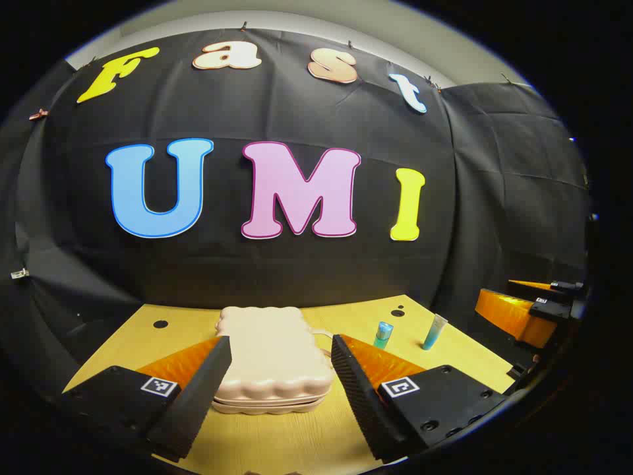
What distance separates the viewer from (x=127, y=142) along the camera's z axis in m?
0.384

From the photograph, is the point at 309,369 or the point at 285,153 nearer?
the point at 309,369

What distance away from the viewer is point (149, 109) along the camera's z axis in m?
0.387

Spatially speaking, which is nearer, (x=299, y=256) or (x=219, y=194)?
(x=219, y=194)

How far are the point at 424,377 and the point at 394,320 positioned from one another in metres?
0.696

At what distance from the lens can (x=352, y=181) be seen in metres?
0.653

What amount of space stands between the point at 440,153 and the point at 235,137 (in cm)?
85.8

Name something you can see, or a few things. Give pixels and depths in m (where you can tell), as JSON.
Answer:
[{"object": "wooden table", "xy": [283, 442]}, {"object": "closed pink suitcase", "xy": [273, 359], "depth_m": 0.316}, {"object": "teal tube", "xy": [434, 331], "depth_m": 0.468}]

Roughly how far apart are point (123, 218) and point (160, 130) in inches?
12.83

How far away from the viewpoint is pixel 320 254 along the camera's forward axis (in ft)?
2.215

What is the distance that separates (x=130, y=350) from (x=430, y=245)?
1162mm

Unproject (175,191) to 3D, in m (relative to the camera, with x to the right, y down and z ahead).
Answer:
(-0.383, -0.149, 0.474)

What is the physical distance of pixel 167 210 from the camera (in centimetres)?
47.5

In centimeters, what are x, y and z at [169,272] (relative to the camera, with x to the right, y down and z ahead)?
(-46.1, 12.8, 54.0)

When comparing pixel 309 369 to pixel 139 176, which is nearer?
pixel 309 369

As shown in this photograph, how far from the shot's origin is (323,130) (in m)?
0.600

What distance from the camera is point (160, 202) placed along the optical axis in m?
0.465

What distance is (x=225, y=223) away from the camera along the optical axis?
552 millimetres
